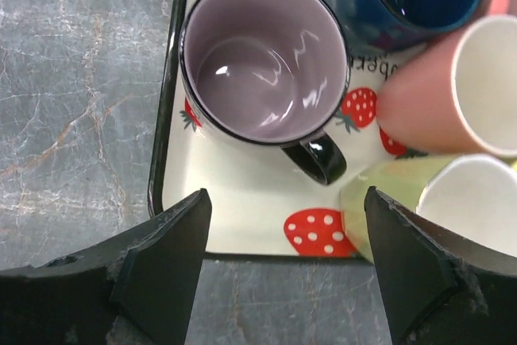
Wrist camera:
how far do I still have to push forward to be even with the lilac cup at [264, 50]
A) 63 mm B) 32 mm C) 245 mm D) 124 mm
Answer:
D
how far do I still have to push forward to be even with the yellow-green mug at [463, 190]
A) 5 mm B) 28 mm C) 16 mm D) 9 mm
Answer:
B
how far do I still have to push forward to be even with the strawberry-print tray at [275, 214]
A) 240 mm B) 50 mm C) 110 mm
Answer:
B
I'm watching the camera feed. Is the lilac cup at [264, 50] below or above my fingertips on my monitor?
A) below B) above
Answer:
B
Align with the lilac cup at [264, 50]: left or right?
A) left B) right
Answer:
A
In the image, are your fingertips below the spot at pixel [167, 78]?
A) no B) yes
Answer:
B
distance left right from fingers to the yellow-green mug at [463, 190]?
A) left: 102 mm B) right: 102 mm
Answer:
B
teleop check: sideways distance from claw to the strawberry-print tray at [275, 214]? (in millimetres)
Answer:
Left: 9 mm.
